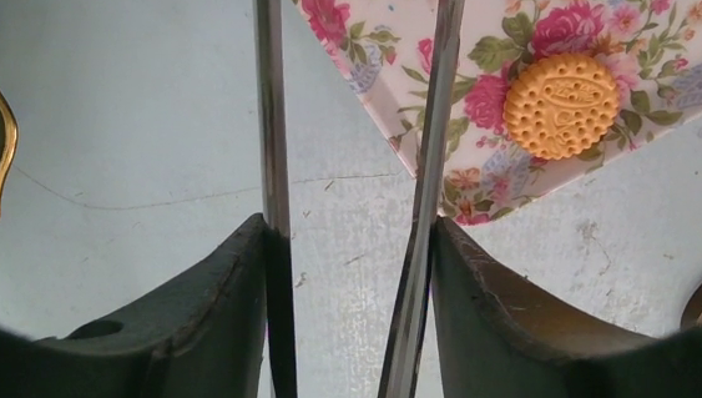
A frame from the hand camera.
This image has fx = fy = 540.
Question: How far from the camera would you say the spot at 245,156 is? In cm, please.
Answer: 24.3 cm

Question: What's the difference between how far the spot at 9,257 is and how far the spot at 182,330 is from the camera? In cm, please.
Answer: 19.1 cm

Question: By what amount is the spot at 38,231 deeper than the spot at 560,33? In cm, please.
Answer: 4.6 cm

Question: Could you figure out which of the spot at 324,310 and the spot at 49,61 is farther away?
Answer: the spot at 324,310

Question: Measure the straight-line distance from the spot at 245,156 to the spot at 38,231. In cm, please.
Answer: 10.9 cm

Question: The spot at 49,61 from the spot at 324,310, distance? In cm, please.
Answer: 18.0 cm

